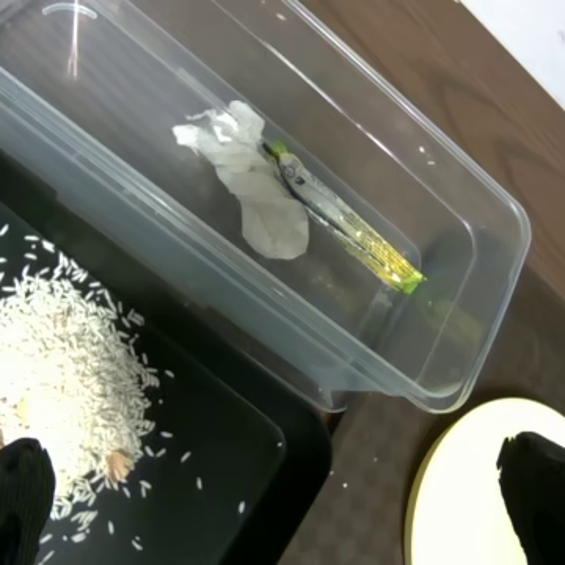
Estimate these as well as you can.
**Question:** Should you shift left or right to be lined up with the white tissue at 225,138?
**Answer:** Left

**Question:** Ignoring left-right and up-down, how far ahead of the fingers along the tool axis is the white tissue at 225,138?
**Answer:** 23.5 centimetres

